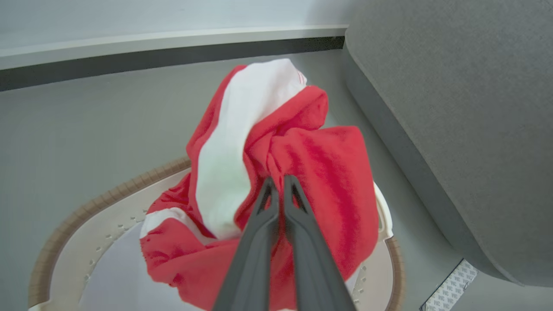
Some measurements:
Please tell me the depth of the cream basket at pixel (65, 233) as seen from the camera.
15.5 cm

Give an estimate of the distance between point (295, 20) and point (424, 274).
59.9 cm

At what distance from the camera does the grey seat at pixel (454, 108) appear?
29.2 cm

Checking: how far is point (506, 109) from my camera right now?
24.5 cm

